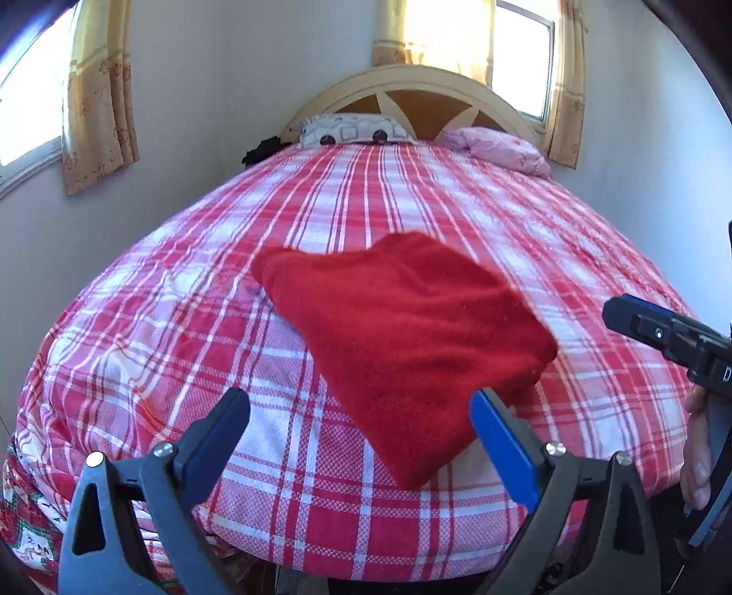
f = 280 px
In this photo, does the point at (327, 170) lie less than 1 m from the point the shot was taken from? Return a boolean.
true
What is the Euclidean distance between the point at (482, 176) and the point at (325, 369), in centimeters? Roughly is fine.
Somewhere around 100 cm.
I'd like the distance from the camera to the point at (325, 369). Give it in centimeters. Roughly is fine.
20 cm.
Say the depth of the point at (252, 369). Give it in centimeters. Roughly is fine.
Close to 23 cm.
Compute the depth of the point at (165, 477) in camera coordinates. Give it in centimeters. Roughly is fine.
It's about 5 cm away.
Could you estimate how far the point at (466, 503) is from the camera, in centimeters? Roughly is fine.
Roughly 15 cm from the viewpoint.
